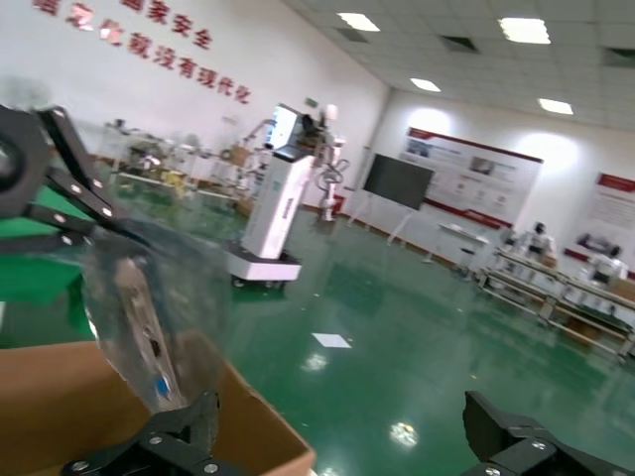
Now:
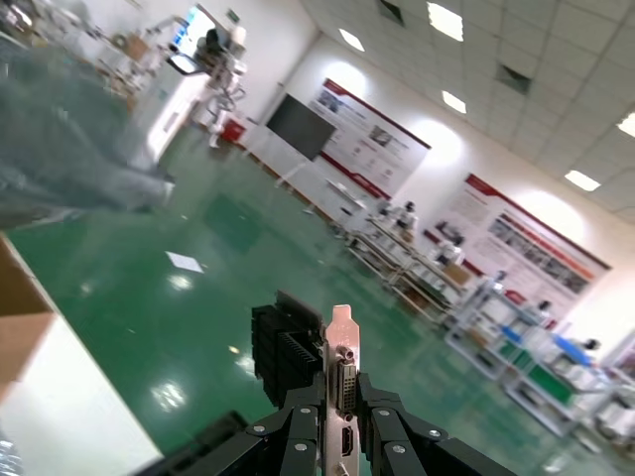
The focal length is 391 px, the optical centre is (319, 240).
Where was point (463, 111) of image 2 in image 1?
[569, 112]
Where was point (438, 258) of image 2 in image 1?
[593, 277]
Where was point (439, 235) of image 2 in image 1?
[584, 251]
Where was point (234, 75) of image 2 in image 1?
[335, 149]
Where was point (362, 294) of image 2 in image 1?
[513, 336]
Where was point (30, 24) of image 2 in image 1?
[159, 164]
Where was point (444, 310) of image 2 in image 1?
[626, 338]
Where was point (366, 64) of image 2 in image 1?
[446, 102]
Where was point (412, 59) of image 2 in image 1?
[494, 81]
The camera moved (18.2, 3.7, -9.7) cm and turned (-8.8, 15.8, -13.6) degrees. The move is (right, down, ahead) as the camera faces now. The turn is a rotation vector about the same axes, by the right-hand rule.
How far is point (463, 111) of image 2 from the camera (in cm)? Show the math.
In image 1: (569, 112)
Lens distortion: small
With the camera's turn undone = (569, 112) rotated by (8.8, -15.8, 13.6) degrees = (472, 111)
Shift in x = 472 - 463 = 9 px, too small to triangulate
Depth ≈ 757.3 cm
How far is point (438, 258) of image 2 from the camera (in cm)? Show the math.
In image 1: (593, 277)
Lens distortion: small
With the camera's turn undone = (593, 277) rotated by (8.8, -15.8, 13.6) degrees = (447, 259)
Shift in x = 447 - 438 = 9 px, too small to triangulate
Depth ≈ 719.5 cm
